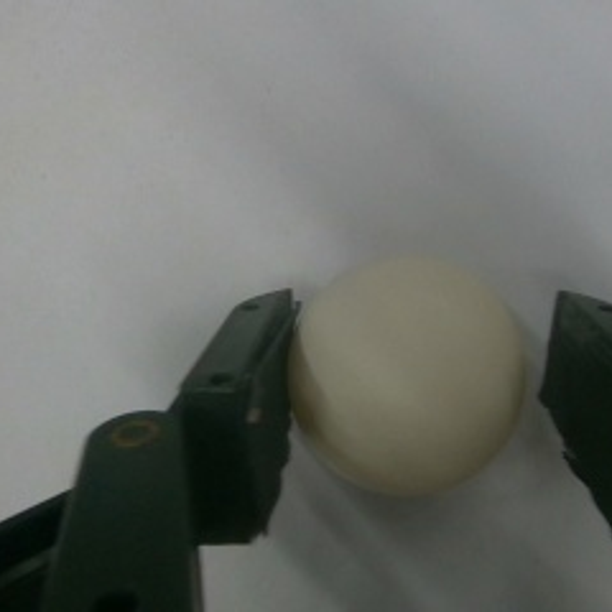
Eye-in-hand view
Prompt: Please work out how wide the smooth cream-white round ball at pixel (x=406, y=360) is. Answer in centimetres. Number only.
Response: 3.3

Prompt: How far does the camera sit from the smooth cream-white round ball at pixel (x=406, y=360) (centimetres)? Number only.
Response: 8.1

